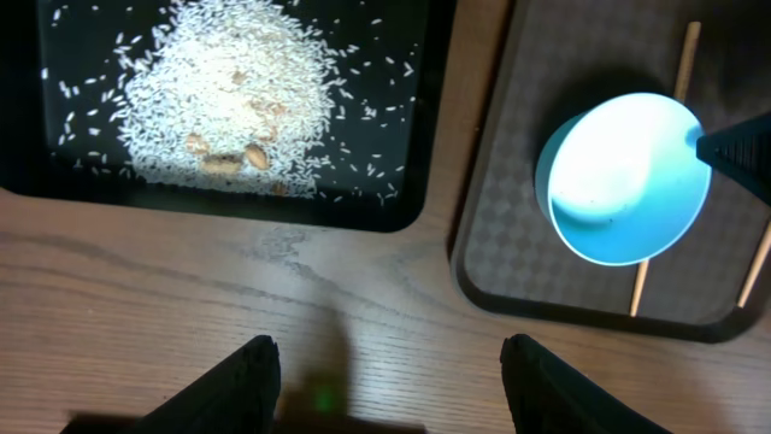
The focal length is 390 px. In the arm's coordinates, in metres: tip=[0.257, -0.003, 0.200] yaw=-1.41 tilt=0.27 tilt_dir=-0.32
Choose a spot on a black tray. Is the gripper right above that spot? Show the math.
Black tray: pixel (39, 175)
Spot straight below the gripper: (353, 202)
Gap right in the picture ~ -0.207 m
Gap up in the picture ~ 0.022 m
Picture right, in the arm's axes = (cos(yaw), sin(yaw)) = (cos(-1.41), sin(-1.41)) = (0.160, -0.987)
Picture up, in the arm's axes = (-sin(yaw), cos(yaw)) = (0.987, 0.160)
Move = gap right * picture right + gap up * picture up = -0.207 * (0.160, -0.987) + 0.022 * (0.987, 0.160) = (-0.011, 0.208) m
Goal = tip + move = (0.257, -0.003) + (-0.011, 0.208) = (0.246, 0.205) m
Distance to move = sqrt((-0.011)**2 + 0.208**2) = 0.208 m
Lined up (within 0.02 m)? 0.208 >= 0.02, so no
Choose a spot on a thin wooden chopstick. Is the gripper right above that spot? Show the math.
Thin wooden chopstick: pixel (694, 25)
Spot straight below the gripper: (353, 202)
Gap right in the picture ~ 0.259 m
Gap up in the picture ~ 0.134 m
Picture right, in the arm's axes = (cos(yaw), sin(yaw)) = (cos(-1.41), sin(-1.41)) = (0.160, -0.987)
Picture up, in the arm's axes = (-sin(yaw), cos(yaw)) = (0.987, 0.160)
Move = gap right * picture right + gap up * picture up = 0.259 * (0.160, -0.987) + 0.134 * (0.987, 0.160) = (0.174, -0.234) m
Goal = tip + move = (0.257, -0.003) + (0.174, -0.234) = (0.431, -0.237) m
Distance to move = sqrt(0.174**2 + (-0.234)**2) = 0.292 m
Lined up (within 0.02 m)? 0.292 >= 0.02, so no
